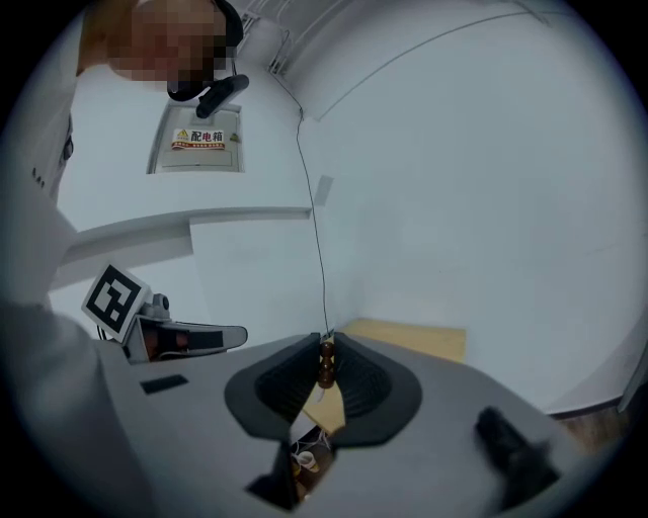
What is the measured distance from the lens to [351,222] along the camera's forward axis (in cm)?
87.2

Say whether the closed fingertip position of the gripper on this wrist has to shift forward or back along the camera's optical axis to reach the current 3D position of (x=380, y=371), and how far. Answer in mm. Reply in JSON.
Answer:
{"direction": "back", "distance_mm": 50}

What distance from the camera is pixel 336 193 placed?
0.92 m

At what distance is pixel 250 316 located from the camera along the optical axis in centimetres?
64.4

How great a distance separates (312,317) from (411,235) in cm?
68.8

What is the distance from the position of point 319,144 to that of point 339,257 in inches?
31.28

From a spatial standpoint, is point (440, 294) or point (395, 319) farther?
point (395, 319)

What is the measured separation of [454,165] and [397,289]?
0.62 meters

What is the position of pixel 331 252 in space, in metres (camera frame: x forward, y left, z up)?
(1.008, -0.042, 0.035)

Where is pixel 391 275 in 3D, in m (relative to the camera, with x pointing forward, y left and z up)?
(0.744, -0.337, -0.092)

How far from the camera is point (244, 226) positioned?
0.68 metres

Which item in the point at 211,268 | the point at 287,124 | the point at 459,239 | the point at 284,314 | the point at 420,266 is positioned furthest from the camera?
the point at 287,124

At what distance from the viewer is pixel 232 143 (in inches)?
26.05

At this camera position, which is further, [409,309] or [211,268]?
[409,309]

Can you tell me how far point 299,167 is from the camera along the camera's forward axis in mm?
894

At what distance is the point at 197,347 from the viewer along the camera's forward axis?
4.66 inches

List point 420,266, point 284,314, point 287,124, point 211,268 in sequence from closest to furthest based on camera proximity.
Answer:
point 211,268, point 420,266, point 284,314, point 287,124

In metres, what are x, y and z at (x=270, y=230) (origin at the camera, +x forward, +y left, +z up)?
(0.774, 0.285, 0.145)

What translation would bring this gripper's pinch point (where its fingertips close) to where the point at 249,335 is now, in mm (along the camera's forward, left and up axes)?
(517, 342, -306)

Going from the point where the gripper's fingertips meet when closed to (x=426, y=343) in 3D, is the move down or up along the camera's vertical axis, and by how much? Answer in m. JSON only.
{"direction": "down", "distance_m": 0.296}

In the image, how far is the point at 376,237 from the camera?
776 millimetres

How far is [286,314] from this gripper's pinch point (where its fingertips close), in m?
0.72

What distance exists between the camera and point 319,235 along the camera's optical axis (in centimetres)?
97.0

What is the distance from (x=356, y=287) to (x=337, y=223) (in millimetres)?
420

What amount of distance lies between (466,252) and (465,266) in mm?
57

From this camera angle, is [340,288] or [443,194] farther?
[340,288]

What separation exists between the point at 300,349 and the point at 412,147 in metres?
0.84
